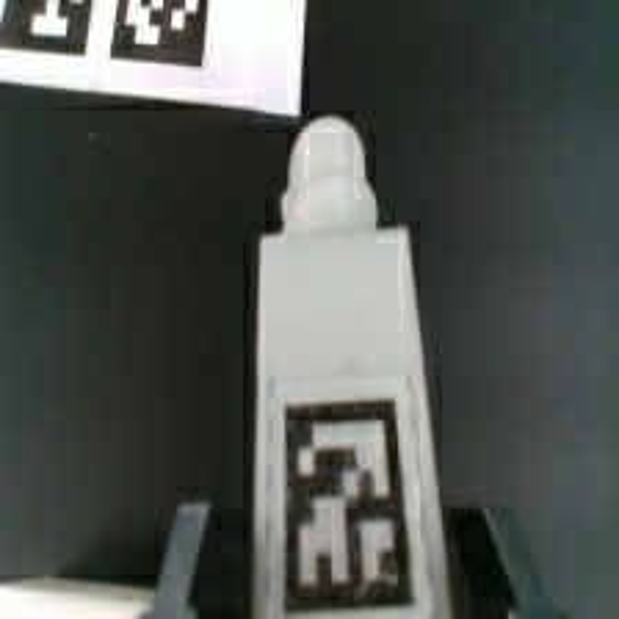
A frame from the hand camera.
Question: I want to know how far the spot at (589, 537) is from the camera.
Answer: 7.0 in

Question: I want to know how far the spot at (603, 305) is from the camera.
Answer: 7.6 in

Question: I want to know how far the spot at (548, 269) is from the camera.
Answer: 7.7 in

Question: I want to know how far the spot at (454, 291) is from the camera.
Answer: 7.7 in

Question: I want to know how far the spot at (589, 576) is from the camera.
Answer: 6.9 in

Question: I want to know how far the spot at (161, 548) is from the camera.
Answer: 7.2 in

